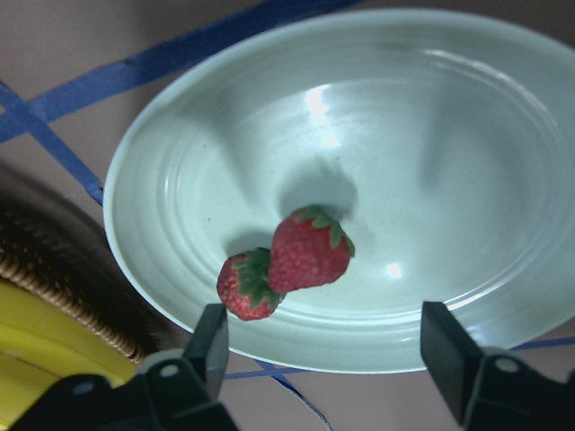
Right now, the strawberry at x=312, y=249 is 1.0 in from the gripper tips.
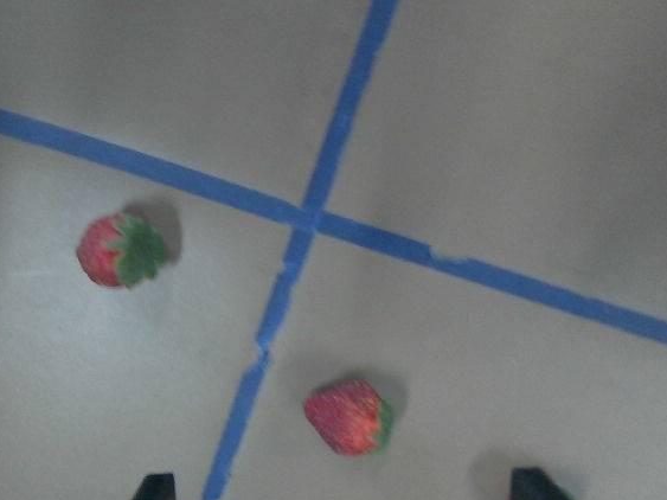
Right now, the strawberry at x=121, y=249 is 4.6 in from the gripper tips.
